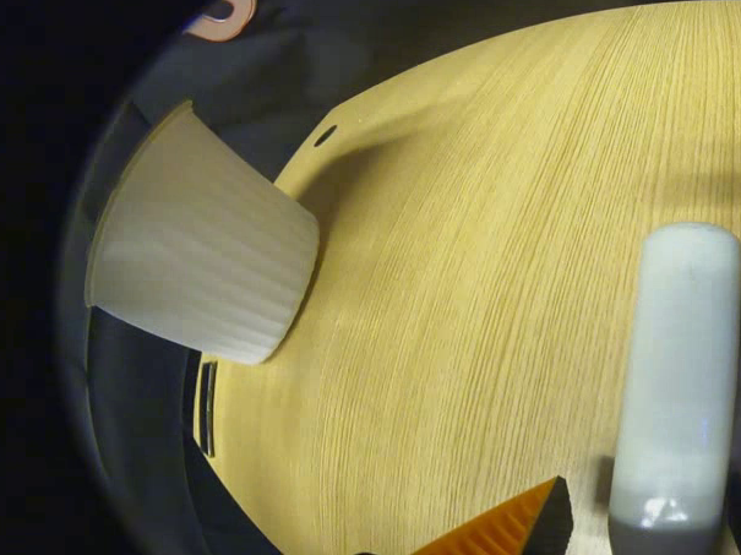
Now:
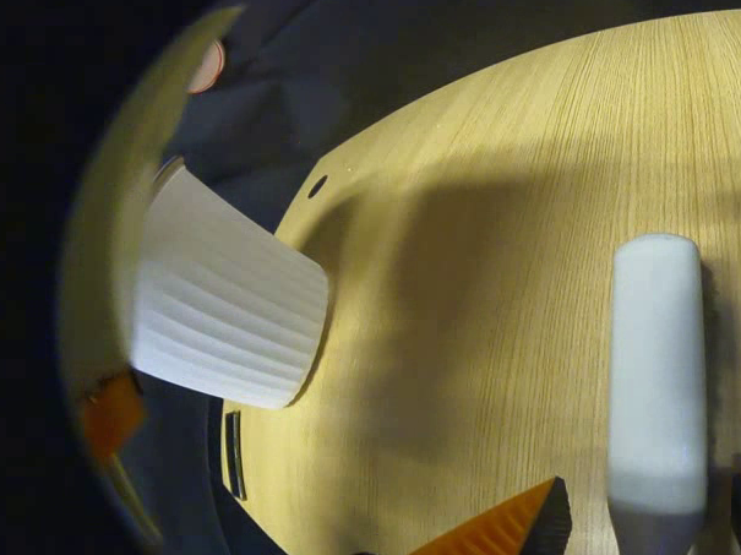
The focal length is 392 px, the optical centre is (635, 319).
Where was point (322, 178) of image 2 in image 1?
[331, 128]
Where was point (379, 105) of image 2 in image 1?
[399, 59]
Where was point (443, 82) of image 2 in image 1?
[470, 41]
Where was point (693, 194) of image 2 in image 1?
[729, 179]
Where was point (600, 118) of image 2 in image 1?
[634, 90]
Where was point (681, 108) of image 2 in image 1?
[722, 90]
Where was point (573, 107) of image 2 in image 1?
[606, 76]
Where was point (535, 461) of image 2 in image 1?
[523, 450]
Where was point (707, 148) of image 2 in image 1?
out of view
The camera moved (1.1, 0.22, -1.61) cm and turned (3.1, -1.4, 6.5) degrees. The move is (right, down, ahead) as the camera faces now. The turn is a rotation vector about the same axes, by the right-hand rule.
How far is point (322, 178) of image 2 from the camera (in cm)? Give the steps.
Match in image 1: (331, 128)
Lens distortion: too large to triangulate
Depth by eye ~ 42.9 cm
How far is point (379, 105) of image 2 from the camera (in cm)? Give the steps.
Match in image 1: (399, 59)
Lens distortion: too large to triangulate
Depth by eye ~ 39.7 cm
